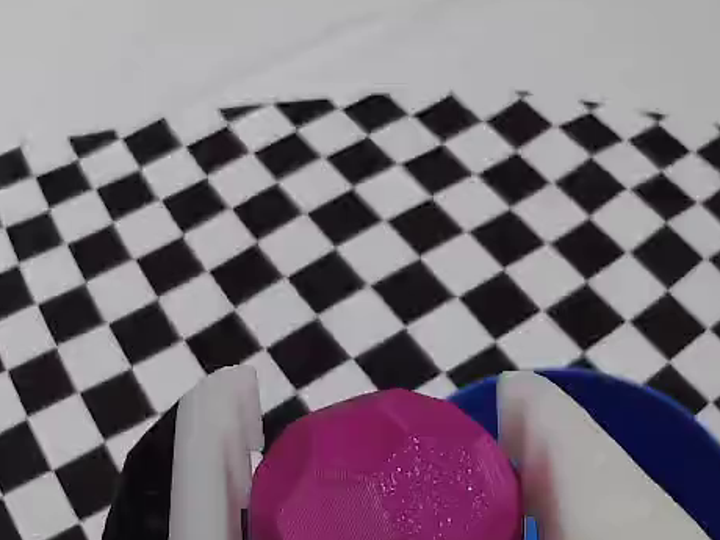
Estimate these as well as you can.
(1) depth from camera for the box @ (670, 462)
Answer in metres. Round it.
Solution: Roughly 0.22 m.
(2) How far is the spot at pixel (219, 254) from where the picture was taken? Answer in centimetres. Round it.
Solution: Roughly 29 cm.
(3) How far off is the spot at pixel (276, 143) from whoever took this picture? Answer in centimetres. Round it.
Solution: Close to 32 cm.
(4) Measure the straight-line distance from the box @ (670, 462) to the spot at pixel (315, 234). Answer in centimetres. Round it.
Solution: I get 14 cm.
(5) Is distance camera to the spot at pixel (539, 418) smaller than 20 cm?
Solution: yes
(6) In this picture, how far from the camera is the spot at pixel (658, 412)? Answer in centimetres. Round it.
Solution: Approximately 21 cm.
